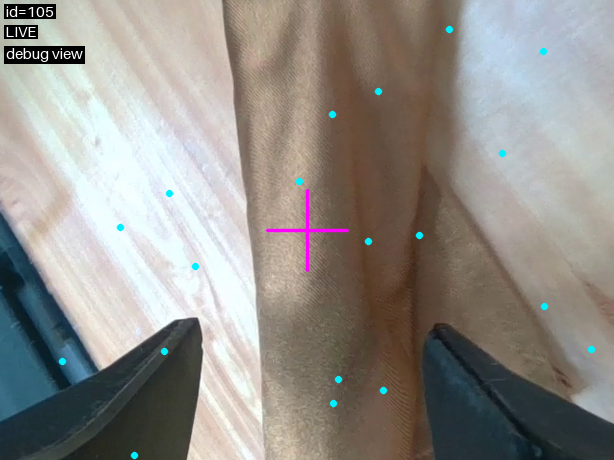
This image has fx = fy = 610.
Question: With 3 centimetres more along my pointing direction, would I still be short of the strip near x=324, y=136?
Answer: yes

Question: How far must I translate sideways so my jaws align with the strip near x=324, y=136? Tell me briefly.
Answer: 0.4 centimetres to the right or so.

